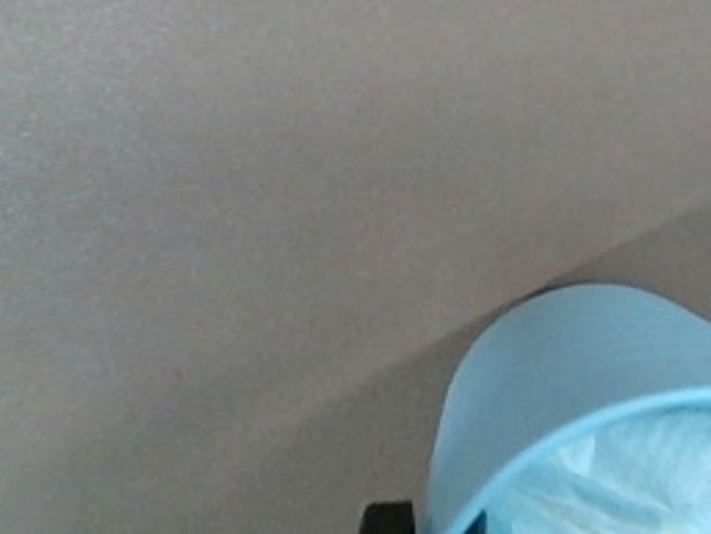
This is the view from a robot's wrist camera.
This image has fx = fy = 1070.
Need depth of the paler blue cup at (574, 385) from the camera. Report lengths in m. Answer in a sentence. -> Seen from the camera, the paler blue cup at (574, 385) lies at a depth of 0.147m.
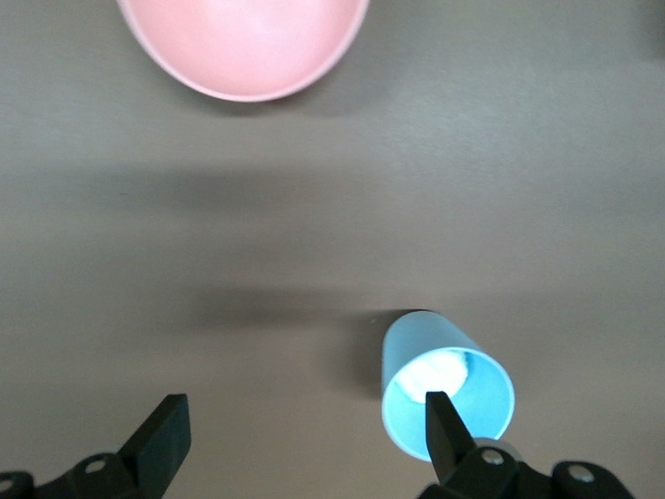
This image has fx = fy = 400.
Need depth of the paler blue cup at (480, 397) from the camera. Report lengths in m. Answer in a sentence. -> Seen from the camera, the paler blue cup at (480, 397) lies at a depth of 0.265m.
